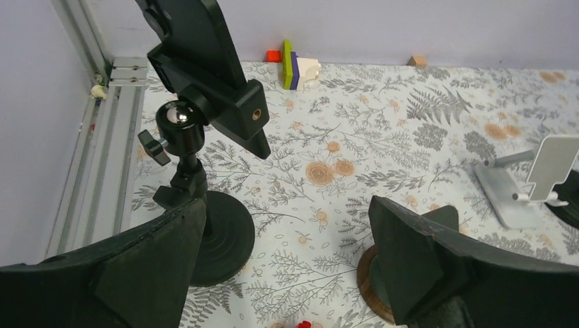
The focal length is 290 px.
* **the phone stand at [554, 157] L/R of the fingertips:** Right.
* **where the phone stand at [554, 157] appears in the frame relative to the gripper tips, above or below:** Above.
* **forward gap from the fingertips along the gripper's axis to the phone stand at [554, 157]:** 16.9 centimetres.
